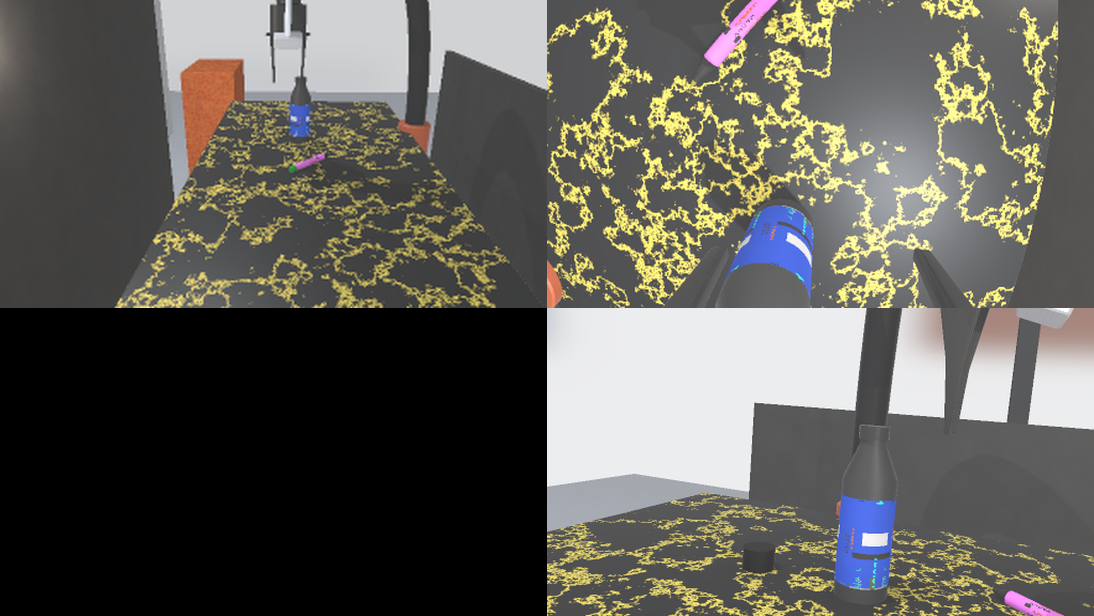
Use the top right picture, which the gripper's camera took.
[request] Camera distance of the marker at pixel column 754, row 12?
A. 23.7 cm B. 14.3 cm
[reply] A. 23.7 cm
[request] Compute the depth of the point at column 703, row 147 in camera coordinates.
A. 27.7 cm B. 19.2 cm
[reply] A. 27.7 cm
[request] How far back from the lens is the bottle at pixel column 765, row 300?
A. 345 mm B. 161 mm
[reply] B. 161 mm
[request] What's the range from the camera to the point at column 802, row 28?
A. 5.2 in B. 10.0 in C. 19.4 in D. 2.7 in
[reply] B. 10.0 in
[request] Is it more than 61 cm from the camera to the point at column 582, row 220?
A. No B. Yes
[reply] A. No
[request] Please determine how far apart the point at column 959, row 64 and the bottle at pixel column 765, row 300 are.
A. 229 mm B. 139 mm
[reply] A. 229 mm
